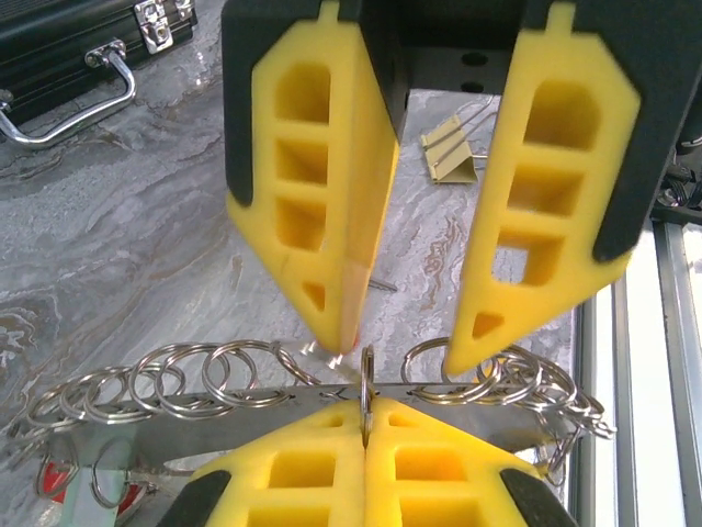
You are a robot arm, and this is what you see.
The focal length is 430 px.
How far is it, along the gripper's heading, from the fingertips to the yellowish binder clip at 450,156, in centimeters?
Approximately 23.9 cm
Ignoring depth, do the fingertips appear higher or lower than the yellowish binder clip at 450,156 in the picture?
Lower
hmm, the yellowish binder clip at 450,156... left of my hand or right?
Right
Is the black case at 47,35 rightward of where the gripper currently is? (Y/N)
N
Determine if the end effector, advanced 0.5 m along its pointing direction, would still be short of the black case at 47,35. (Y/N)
N
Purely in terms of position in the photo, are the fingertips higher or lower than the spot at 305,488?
Higher
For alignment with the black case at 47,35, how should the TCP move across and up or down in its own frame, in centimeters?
22.8 cm to the left, then 8.8 cm up
